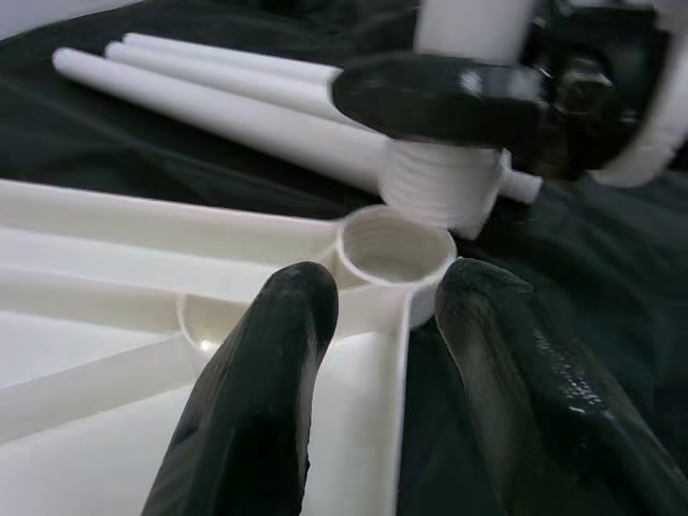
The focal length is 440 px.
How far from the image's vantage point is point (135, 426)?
15.4 cm

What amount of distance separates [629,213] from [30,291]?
321mm

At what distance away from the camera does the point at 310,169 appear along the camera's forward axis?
281 millimetres

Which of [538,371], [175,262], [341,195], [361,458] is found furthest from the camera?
[341,195]

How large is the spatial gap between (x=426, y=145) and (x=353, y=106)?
2.7 centimetres

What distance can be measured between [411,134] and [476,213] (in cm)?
4.8

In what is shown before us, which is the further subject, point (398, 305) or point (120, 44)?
point (120, 44)

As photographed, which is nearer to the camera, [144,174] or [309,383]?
[309,383]

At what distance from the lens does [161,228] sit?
0.707 feet

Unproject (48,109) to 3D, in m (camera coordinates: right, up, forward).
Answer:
(-0.231, 0.114, 0.330)

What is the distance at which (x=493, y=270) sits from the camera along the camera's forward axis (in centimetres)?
8.4

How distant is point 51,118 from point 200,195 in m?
0.16

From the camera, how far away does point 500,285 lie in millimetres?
77

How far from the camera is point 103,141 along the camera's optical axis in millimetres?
296

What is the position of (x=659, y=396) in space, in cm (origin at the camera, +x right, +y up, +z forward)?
(11.9, -5.4, 17.0)

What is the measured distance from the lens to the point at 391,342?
0.18 metres

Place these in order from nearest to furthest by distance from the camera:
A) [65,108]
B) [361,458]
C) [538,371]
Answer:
[538,371] → [361,458] → [65,108]

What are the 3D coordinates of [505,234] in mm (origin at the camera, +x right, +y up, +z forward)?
(85, 13, 243)

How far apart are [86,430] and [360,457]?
0.318 feet

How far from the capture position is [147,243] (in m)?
0.22

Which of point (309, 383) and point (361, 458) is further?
point (361, 458)

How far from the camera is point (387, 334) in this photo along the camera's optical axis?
179mm

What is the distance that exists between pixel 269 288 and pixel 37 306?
0.538 feet
